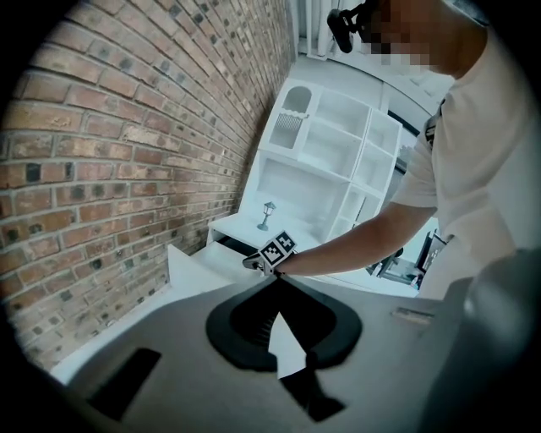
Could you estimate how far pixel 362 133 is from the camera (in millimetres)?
740

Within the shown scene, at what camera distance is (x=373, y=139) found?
2.944 ft

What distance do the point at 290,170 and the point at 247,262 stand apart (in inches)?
36.79

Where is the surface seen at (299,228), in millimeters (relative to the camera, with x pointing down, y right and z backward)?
(115, 228, -1096)

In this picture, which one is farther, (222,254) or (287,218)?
(287,218)

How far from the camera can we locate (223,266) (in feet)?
2.027

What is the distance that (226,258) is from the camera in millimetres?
684

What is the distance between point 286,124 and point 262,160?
34.1cm

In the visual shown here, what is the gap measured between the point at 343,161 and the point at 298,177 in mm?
425

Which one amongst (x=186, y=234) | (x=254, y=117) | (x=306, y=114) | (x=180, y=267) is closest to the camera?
(x=180, y=267)

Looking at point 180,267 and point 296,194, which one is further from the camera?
point 296,194

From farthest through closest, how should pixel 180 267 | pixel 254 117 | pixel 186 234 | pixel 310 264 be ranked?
pixel 254 117 → pixel 186 234 → pixel 180 267 → pixel 310 264

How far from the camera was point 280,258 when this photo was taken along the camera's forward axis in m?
0.330

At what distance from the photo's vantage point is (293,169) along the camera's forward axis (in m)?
1.106

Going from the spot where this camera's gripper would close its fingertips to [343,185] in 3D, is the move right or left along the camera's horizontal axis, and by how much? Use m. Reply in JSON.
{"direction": "right", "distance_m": 0.537}

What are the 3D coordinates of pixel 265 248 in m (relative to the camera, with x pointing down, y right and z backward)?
(0.090, -0.023, -0.343)

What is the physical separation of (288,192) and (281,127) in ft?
1.817

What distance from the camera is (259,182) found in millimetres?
1166

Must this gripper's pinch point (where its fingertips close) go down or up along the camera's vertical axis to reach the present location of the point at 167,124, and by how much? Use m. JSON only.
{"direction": "up", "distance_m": 0.377}

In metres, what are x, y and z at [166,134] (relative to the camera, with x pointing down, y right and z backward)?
(-0.291, -0.387, -0.332)

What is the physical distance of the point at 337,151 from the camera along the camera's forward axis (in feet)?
3.215

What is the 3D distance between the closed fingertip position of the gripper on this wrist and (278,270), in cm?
25.3

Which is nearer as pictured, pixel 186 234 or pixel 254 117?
pixel 186 234

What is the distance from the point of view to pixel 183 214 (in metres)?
0.584

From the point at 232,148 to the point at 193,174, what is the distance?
1.169 ft

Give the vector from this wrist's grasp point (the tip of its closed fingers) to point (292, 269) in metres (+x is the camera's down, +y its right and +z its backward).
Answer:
(0.090, 0.041, -0.213)

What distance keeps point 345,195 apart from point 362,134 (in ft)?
1.594
